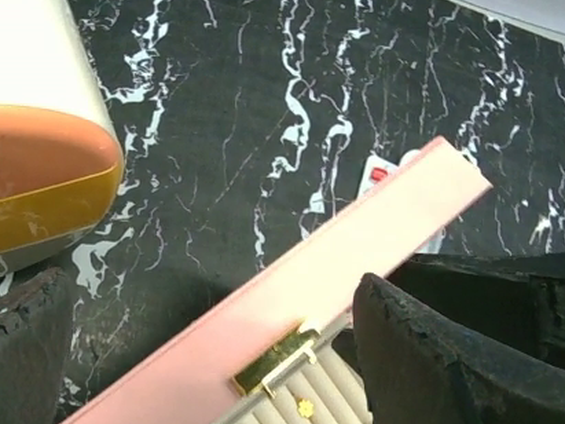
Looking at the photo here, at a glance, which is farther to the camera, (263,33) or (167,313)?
(263,33)

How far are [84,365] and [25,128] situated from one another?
0.239 meters

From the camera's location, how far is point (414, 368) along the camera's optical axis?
0.107 meters

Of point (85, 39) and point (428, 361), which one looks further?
point (85, 39)

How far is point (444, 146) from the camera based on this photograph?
243mm

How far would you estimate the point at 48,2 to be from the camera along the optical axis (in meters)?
0.235

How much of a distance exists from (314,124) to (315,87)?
0.036 m

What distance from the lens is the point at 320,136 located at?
0.512 meters

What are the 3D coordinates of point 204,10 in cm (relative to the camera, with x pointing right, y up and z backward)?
(-6.8, 17.3, -50.8)

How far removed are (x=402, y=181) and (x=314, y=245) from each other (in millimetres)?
46

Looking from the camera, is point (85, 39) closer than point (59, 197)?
No

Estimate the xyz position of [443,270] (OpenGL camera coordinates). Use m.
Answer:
(0.056, -0.021, -0.217)

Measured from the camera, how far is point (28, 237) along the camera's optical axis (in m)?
0.296

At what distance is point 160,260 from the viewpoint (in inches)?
17.00

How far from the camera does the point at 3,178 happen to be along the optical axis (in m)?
0.221

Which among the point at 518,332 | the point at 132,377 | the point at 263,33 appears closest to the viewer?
the point at 132,377

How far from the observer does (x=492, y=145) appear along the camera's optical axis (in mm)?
578

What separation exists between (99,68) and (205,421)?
0.354 metres

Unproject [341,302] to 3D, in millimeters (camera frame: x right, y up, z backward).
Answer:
(19, -30, -202)

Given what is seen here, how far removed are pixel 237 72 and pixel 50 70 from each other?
0.298 meters

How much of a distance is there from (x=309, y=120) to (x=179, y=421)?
37.2 cm

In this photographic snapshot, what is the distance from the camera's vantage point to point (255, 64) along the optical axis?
0.510 metres

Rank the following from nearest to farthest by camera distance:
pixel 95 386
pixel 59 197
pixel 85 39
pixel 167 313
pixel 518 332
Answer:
pixel 518 332, pixel 59 197, pixel 95 386, pixel 167 313, pixel 85 39
